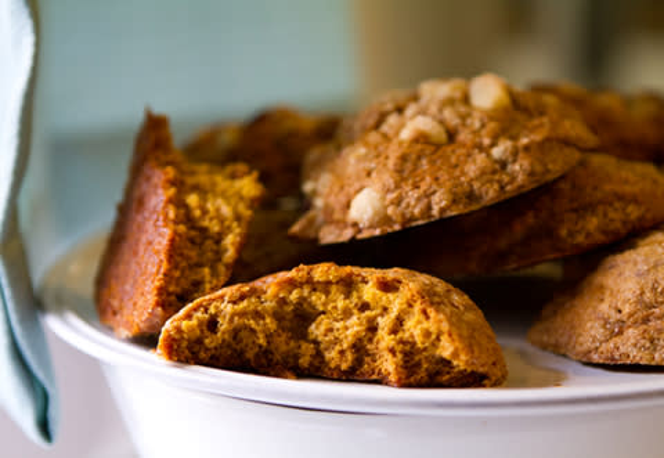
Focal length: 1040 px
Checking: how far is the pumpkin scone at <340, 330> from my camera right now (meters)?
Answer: 0.236
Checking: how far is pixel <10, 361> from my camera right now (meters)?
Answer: 0.275
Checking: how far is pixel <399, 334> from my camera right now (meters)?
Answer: 0.231
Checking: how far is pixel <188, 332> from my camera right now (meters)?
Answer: 0.233
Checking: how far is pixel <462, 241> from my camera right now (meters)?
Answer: 0.269
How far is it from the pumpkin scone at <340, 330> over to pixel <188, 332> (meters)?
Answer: 0.034
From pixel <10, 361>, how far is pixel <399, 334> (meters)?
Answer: 0.110
